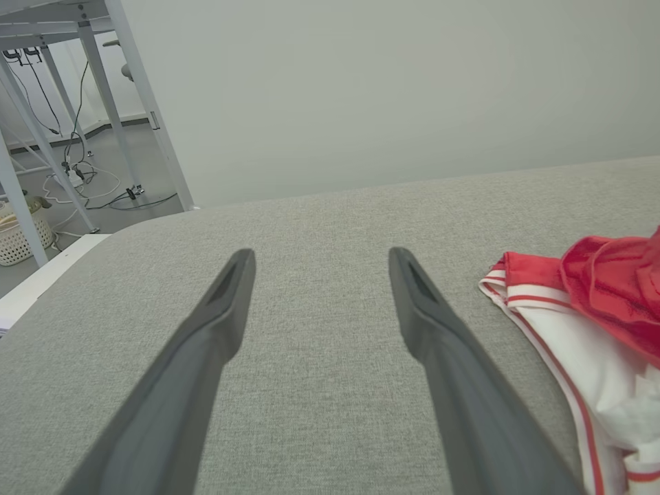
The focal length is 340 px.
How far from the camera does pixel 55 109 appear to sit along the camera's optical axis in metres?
2.03

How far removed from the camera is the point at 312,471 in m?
0.18

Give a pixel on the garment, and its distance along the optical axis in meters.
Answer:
(639, 331), 0.173 meters

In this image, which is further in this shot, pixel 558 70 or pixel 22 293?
pixel 22 293

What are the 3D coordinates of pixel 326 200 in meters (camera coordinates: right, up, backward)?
(-0.005, 0.063, -0.438)

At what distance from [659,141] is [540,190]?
491 millimetres

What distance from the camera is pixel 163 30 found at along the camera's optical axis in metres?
0.54

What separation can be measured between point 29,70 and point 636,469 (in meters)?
2.92

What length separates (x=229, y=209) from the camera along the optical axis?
462 millimetres

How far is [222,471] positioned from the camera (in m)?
0.18

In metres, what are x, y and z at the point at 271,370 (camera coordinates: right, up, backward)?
(-0.040, -0.084, -0.229)

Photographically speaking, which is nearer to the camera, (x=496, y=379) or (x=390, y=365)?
(x=496, y=379)

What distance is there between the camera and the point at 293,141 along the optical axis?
0.65 m

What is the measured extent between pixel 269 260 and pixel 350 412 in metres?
0.17

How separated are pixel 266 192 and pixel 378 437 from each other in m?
0.60

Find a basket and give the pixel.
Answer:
(11, 233)

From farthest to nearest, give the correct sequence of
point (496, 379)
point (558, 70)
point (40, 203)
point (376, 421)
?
point (40, 203) → point (558, 70) → point (376, 421) → point (496, 379)

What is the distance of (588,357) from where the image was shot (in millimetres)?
199

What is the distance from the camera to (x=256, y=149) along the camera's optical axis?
66.2cm
